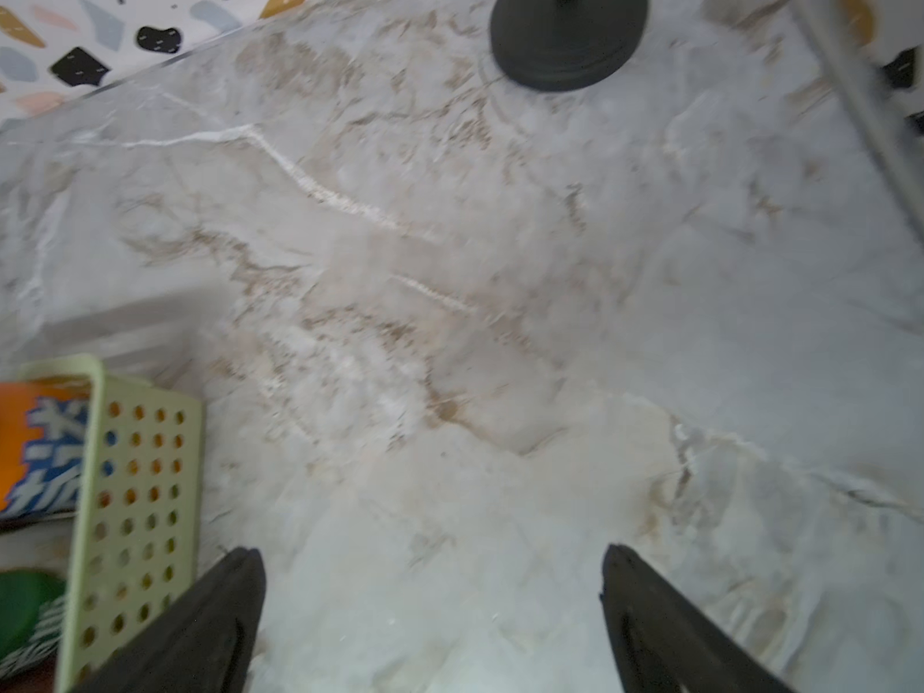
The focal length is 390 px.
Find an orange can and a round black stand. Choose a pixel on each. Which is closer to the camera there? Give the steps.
Orange can: at (6, 457), depth ≈ 17.8 cm
Round black stand: at (566, 41), depth ≈ 27.5 cm
Comparison: 17.8 < 27.5
Answer: orange can
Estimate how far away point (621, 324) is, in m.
0.24
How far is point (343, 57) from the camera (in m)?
0.34
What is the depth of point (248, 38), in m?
0.38
